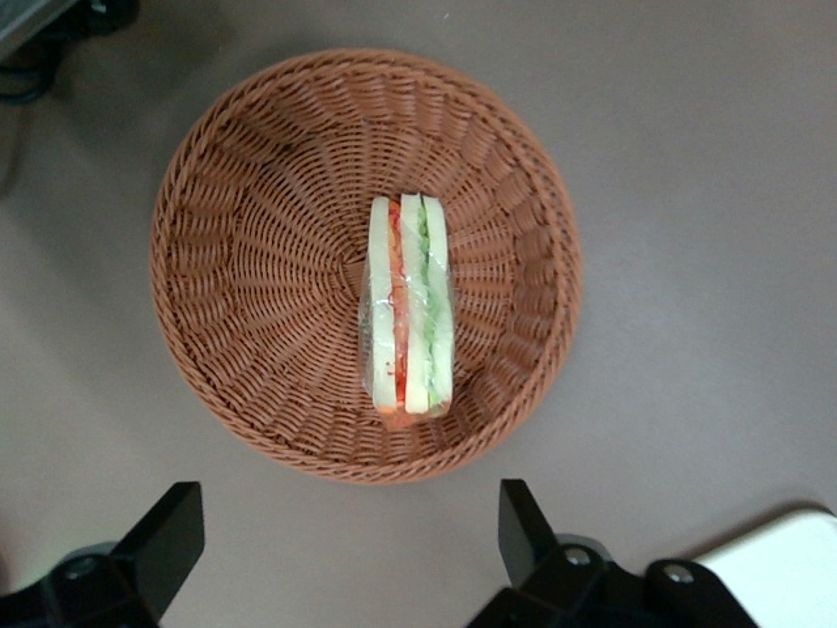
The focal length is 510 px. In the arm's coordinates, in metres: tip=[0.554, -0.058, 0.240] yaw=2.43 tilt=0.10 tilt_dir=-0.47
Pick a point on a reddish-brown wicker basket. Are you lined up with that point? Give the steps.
Reddish-brown wicker basket: pixel (275, 177)
Going straight down, the gripper lands at: (420, 373)
Error right in the picture: about -0.115 m
Error up in the picture: about 0.116 m
Picture right, in the arm's axes = (cos(yaw), sin(yaw)) = (cos(2.43), sin(2.43)) = (-0.757, 0.653)
Picture up, in the arm's axes = (-sin(yaw), cos(yaw)) = (-0.653, -0.757)
Move = error right * picture right + error up * picture up = -0.115 * (-0.757, 0.653) + 0.116 * (-0.653, -0.757) = (0.011, -0.163) m
Goal = tip + move = (0.554, -0.058) + (0.011, -0.163) = (0.565, -0.221) m
Distance to move = sqrt(0.011^2 + (-0.163)^2) = 0.163 m
Lined up (within 0.02 m)? 0.163 >= 0.02, so no
